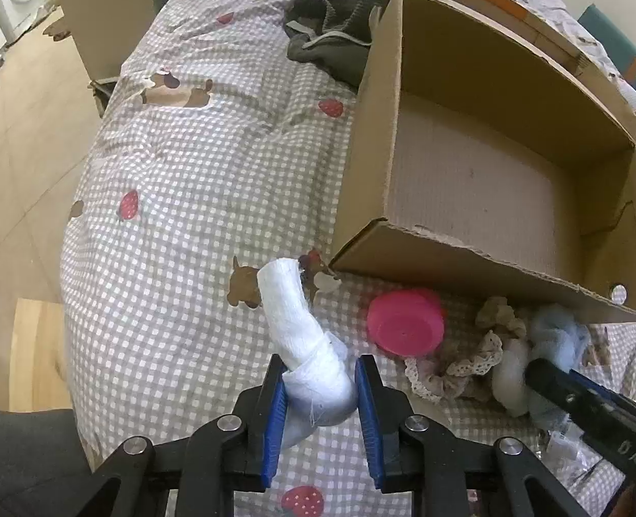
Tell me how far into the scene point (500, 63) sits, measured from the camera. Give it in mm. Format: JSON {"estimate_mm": 186}
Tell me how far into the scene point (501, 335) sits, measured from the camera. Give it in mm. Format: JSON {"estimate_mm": 182}
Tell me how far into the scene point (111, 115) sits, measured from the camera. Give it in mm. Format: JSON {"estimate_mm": 261}
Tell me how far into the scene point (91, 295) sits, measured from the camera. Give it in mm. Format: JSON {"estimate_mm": 174}
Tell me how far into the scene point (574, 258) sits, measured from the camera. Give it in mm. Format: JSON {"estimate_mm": 252}
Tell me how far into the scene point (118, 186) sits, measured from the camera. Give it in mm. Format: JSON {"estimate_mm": 212}
